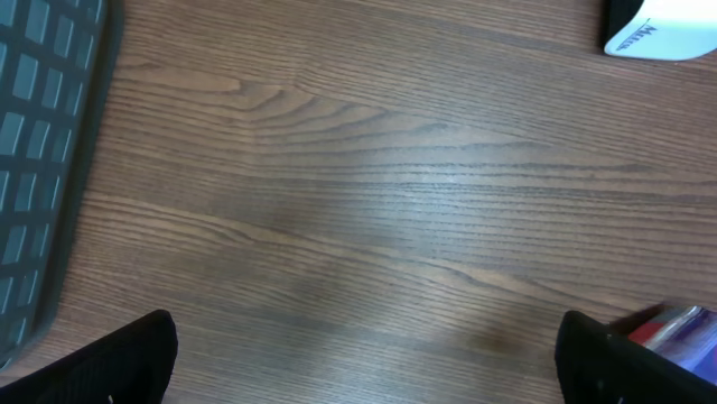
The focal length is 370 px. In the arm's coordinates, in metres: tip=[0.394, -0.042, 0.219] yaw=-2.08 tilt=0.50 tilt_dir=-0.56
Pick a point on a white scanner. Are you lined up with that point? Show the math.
White scanner: at (663, 29)
Where the gripper would land: (351, 251)
Gap right in the image ~ 0.243 m
Gap up in the image ~ 0.179 m
Image right, in the arm's axes = (cos(yaw), sin(yaw)) = (cos(-2.08), sin(-2.08)) = (-0.487, -0.873)
Image up, in the arm's axes = (-sin(yaw), cos(yaw)) = (0.873, -0.487)
Move = gap right * image right + gap up * image up = 0.243 * (-0.487, -0.873) + 0.179 * (0.873, -0.487) = (0.038, -0.299) m
Target = tip + move = (0.394, -0.042) + (0.038, -0.299) = (0.432, -0.341) m
Length of the move = sqrt(0.038**2 + (-0.299)**2) = 0.301 m
Lined up (within 0.02 m)? 0.301 >= 0.02, so no
